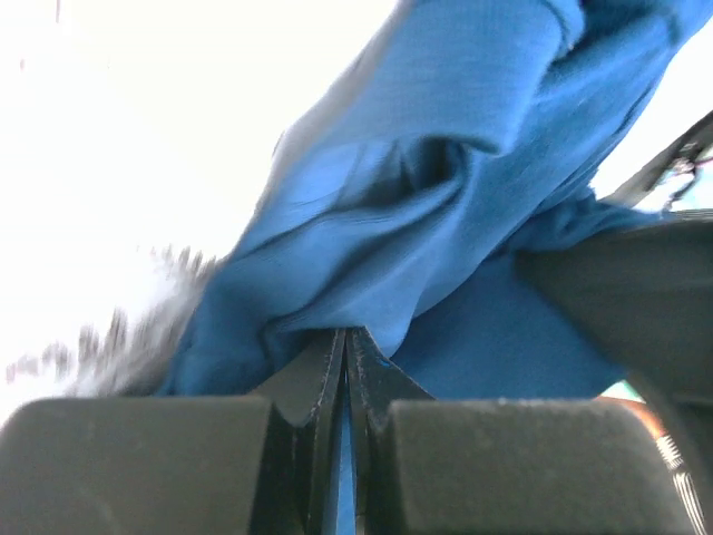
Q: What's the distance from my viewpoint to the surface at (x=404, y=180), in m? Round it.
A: About 0.12 metres.
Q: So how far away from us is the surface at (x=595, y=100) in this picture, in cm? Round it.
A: About 15 centimetres.
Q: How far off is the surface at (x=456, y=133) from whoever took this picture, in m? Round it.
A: About 0.10 metres.
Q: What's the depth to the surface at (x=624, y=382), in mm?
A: About 158 millimetres.
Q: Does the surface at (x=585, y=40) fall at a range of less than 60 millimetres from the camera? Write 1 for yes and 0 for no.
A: 0
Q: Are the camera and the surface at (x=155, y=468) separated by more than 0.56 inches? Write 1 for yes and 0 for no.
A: 1
